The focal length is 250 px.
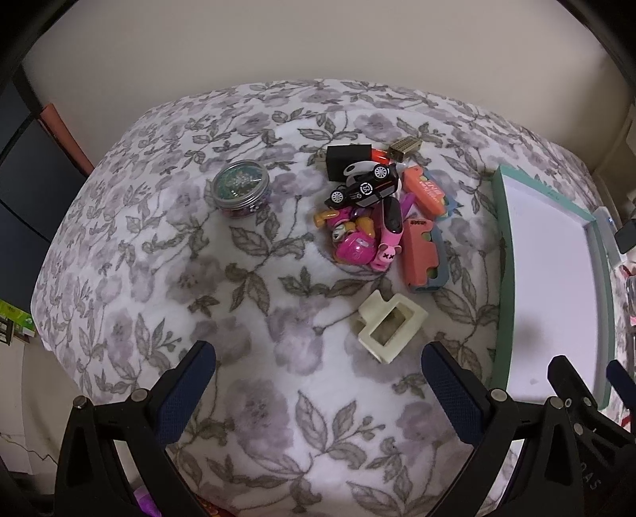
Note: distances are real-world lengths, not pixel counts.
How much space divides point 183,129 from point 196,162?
16.2 cm

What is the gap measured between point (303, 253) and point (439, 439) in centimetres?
22.1

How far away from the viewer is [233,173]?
262 millimetres

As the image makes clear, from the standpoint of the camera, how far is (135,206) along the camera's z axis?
309 mm

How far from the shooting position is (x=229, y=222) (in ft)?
0.883

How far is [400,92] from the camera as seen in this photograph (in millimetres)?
360

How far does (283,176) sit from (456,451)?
355 mm

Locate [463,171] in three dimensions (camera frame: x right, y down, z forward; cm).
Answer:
(19.9, -13.8, 26.9)

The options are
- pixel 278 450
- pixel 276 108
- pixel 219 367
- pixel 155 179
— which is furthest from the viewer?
pixel 276 108

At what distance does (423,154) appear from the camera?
28.5 centimetres

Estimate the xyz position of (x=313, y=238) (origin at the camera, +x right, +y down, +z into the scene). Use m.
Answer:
(-0.003, -0.035, 0.248)

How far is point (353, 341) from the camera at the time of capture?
205 mm

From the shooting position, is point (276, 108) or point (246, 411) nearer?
point (246, 411)

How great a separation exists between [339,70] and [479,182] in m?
0.378

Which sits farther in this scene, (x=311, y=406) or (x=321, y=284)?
(x=321, y=284)

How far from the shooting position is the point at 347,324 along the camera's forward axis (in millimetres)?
211

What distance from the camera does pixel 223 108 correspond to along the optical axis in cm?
39.8

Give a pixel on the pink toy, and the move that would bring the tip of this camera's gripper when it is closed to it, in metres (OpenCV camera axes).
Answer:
(383, 248), offset (0.055, -0.055, 0.066)

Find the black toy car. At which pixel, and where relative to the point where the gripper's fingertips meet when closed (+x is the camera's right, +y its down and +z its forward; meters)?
(364, 185), offset (0.040, -0.108, 0.064)
